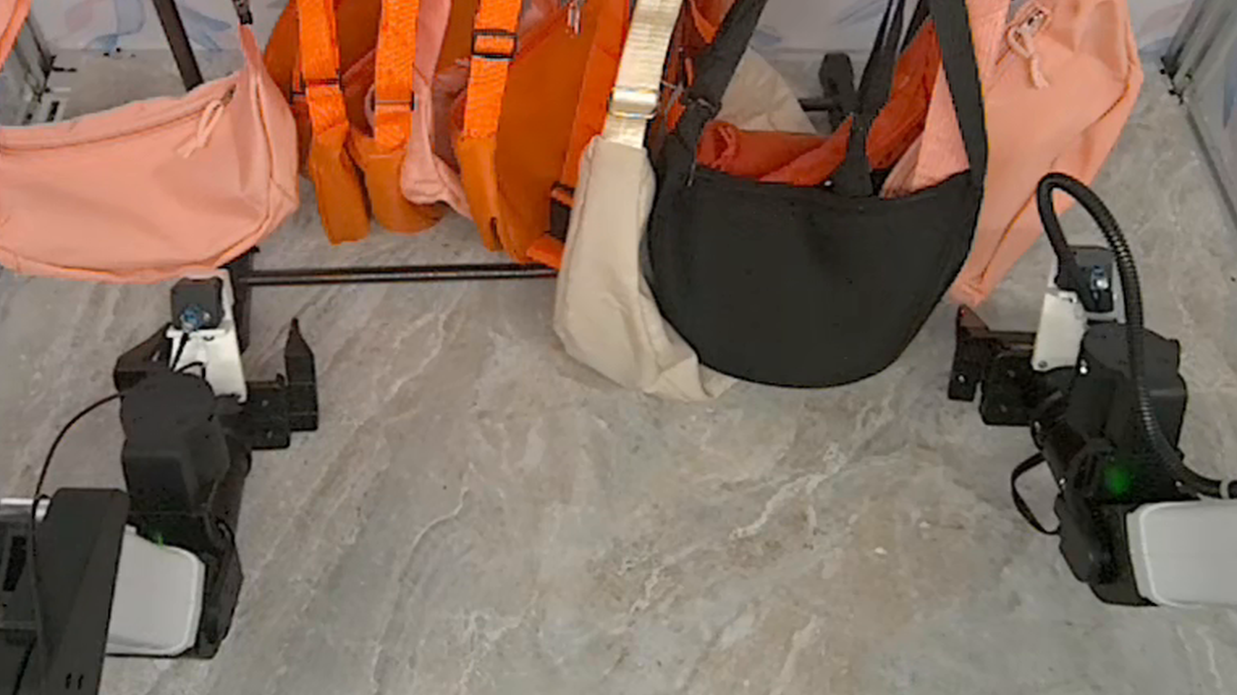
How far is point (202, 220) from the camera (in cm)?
93.6
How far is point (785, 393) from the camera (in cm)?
99.9
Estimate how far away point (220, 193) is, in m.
0.939
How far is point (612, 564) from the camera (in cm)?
90.6
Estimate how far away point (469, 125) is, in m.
0.861
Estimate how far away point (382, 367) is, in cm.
101.6
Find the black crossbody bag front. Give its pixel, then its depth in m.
(757, 278), 0.965 m
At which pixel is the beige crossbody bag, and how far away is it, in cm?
(607, 314), 91.8 cm
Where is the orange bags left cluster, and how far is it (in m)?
(450, 42), 0.872 m
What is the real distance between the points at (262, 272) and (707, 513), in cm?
44.0
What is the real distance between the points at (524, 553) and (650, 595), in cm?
9.9
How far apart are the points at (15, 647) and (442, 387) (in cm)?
54.9
